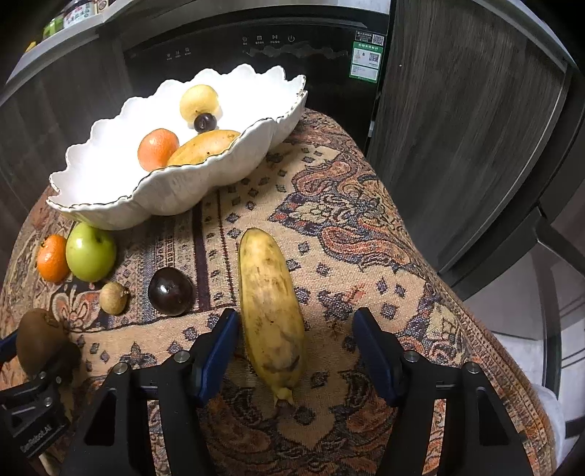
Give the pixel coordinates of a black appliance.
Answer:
(293, 55)

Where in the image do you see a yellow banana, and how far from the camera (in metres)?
[270, 311], 0.102 metres

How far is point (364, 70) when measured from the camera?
0.822ft

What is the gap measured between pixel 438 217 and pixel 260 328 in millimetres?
492

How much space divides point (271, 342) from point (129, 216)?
11.7 cm

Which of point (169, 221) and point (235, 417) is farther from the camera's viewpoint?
point (169, 221)

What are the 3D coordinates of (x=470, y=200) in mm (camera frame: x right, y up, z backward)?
(368, 108, -360)

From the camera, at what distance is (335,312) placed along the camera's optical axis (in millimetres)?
126

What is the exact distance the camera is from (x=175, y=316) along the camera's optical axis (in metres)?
0.124

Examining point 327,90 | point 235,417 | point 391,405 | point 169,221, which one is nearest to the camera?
point 391,405

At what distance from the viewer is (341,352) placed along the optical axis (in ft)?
0.371

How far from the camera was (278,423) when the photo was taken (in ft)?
0.302

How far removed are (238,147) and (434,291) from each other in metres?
0.156

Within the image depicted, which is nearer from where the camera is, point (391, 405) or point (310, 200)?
point (391, 405)

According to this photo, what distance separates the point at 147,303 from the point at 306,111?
0.990 ft

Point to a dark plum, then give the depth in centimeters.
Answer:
(205,121), 21.1 centimeters

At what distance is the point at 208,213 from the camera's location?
169mm

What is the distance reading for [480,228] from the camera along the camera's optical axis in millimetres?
394

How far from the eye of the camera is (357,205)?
0.170m

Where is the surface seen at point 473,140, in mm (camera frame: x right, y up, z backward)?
(309, 193, -263)
